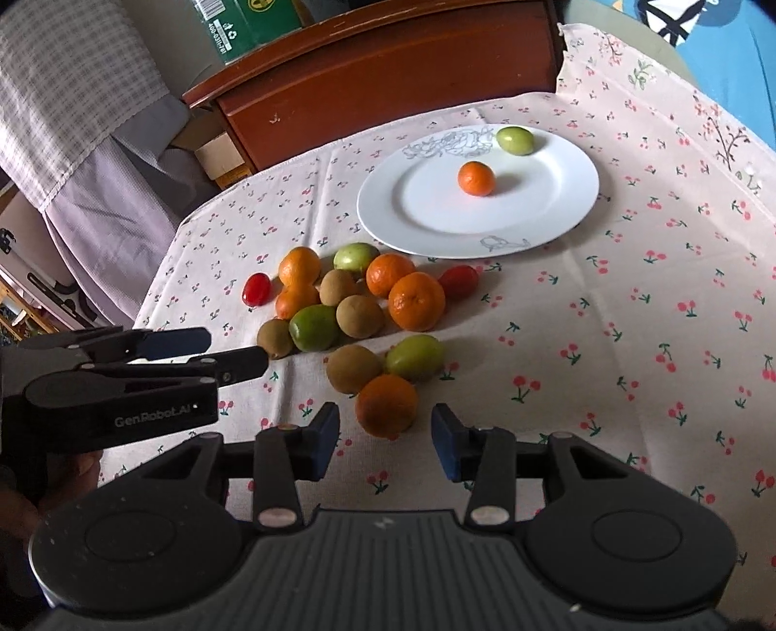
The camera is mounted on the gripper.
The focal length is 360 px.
Relative to the camera, the green fruit at (416, 358) sits at a depth of 19 centimetres.
The orange fruit at (386, 404) sits 17 centimetres from the camera.
To grasp the orange fruit at (386, 404), the gripper must open about 3 centimetres.
Side to side, the width of the green fruit at (416, 358) is about 3 centimetres.
From the lens, the white plate is about 29 centimetres away.
